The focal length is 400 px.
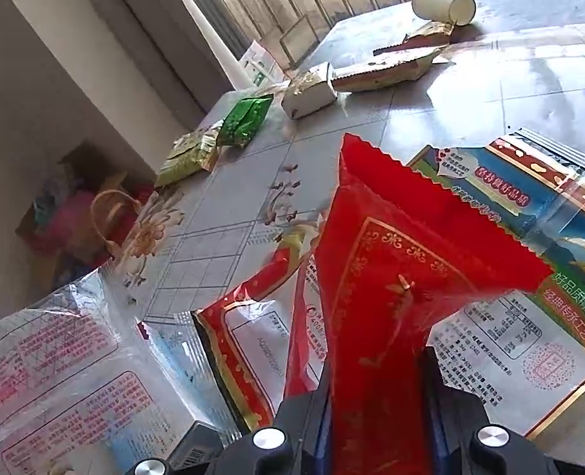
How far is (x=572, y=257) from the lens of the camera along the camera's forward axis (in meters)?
0.152

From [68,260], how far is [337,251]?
47.97 inches

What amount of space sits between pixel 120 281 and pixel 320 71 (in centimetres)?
30.7

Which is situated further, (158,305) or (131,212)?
(131,212)

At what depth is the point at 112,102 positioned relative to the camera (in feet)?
3.350

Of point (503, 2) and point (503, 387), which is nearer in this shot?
point (503, 387)

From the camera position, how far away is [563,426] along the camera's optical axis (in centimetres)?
11.6

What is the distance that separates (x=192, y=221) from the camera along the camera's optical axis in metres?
0.395

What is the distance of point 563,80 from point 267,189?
0.865ft

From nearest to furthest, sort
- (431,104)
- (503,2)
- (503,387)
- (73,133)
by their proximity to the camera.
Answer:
1. (503,387)
2. (431,104)
3. (503,2)
4. (73,133)

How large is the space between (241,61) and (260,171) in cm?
104.3

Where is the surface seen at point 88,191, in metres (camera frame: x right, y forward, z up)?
(-0.680, 1.185, 0.158)

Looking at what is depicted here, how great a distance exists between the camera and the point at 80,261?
1.066 metres

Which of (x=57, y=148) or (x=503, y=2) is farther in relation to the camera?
(x=57, y=148)

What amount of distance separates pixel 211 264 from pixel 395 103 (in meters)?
0.211

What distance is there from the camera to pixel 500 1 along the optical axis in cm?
45.9

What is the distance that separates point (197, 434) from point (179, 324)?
0.117 m

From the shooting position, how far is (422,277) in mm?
86

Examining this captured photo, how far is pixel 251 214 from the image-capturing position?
0.339m

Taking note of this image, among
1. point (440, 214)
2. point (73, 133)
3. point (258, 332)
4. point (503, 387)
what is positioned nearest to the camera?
point (440, 214)

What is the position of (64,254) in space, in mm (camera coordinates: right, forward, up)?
(-705, 1079, -37)

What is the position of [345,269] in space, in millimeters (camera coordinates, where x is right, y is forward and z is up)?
(12, 93, -8)

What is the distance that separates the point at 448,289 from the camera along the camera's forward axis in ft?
0.276
